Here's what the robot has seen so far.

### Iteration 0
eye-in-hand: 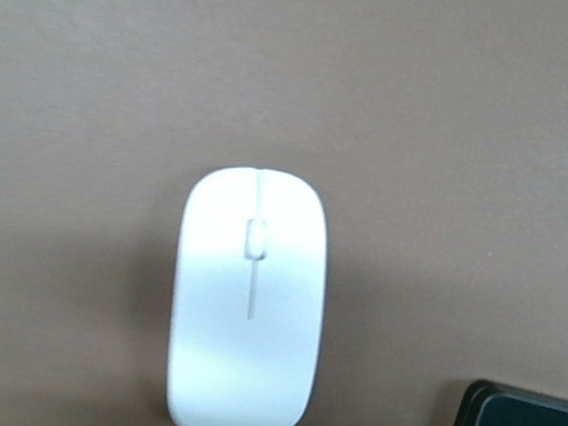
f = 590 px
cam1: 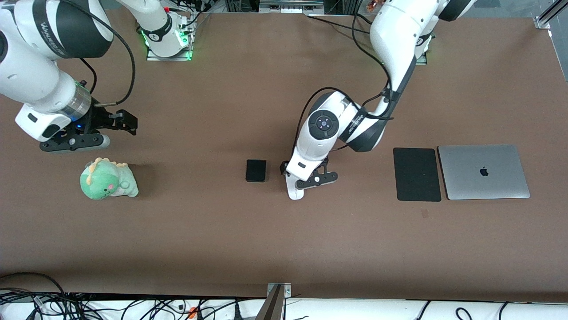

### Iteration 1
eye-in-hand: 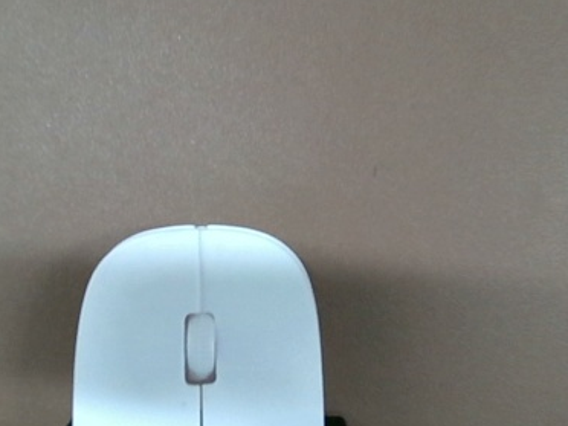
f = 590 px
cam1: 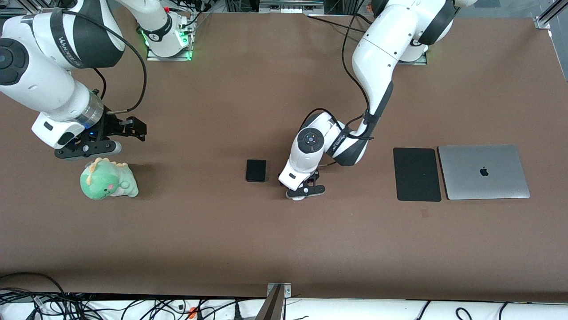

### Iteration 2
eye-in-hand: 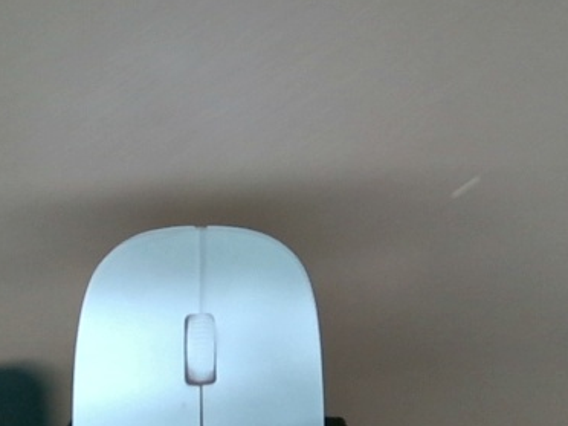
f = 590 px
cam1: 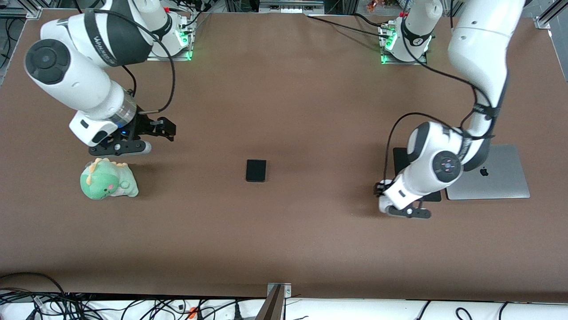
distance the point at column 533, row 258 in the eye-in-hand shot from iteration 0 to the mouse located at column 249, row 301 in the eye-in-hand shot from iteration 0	13.4 centimeters
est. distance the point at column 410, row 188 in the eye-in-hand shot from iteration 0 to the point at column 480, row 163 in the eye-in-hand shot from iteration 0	3.4 centimeters
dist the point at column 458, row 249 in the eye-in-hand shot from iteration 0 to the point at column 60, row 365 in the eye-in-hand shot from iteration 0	18.1 centimeters
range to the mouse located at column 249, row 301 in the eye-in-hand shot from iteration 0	23.6 centimeters
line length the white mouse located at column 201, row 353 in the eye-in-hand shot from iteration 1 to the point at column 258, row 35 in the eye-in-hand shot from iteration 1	8.2 centimeters
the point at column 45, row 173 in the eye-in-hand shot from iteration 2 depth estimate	21.5 centimeters
